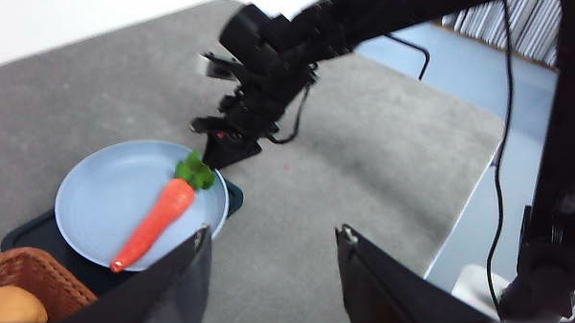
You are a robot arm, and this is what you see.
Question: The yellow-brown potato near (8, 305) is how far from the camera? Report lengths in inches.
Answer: Around 15.2 inches.

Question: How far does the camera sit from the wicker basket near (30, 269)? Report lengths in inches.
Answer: Around 17.3 inches.

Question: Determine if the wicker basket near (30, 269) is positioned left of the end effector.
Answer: Yes.

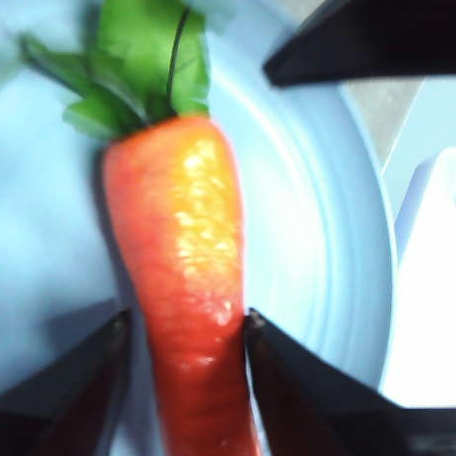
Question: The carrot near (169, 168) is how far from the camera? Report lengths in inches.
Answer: Around 4.9 inches.

